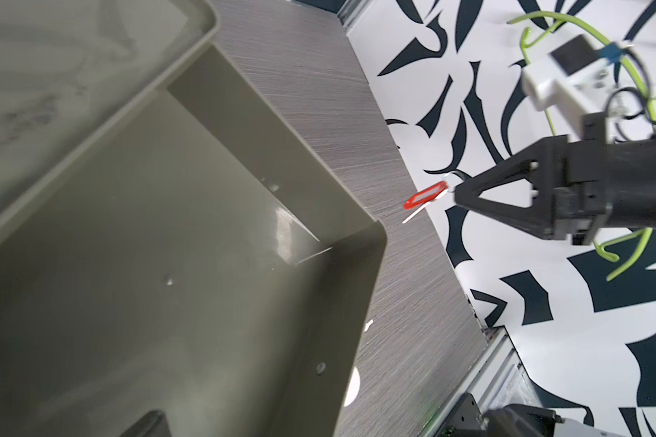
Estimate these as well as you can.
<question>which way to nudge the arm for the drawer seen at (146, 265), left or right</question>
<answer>Left, that's it.</answer>
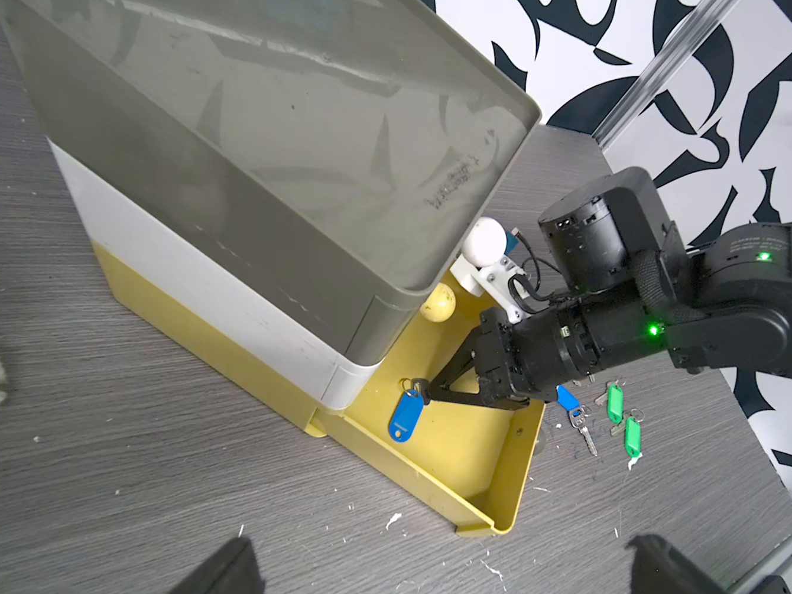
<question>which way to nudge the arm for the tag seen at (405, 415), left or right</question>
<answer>Left, that's it.</answer>
